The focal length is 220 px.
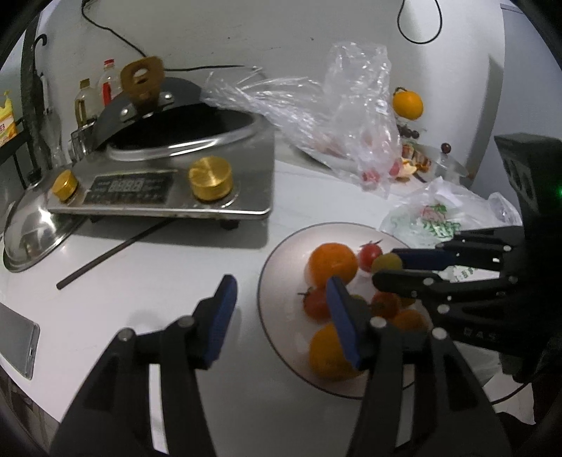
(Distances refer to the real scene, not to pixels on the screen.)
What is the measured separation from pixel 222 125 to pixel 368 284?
0.913ft

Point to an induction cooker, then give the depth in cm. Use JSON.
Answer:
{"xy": [169, 183], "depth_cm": 19.6}

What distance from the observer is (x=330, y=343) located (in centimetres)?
11.5

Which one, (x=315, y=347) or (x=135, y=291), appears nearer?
(x=315, y=347)

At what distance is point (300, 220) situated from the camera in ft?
0.920

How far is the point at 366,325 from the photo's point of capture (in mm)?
78

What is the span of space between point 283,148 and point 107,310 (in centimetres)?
45.4

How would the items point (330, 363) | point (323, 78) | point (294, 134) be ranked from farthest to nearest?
point (323, 78), point (294, 134), point (330, 363)

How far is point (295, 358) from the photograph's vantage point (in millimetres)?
124

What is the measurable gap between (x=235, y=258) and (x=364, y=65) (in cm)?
35.8

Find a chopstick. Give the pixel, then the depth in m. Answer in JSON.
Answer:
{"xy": [112, 251], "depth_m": 0.206}

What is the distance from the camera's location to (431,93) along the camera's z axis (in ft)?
1.686

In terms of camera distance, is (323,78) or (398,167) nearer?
(398,167)

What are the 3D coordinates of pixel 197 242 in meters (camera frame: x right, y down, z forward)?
(-0.094, 0.018, 0.235)

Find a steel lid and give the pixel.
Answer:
[32, 236]

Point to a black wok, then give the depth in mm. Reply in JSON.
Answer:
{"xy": [183, 120], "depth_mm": 275}

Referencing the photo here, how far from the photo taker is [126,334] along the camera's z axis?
6.4 cm

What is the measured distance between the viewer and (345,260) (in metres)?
0.172

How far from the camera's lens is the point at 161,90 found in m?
0.276

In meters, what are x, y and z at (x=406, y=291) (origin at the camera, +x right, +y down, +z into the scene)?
(0.087, 0.044, 0.123)

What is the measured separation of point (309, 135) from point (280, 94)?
0.390ft
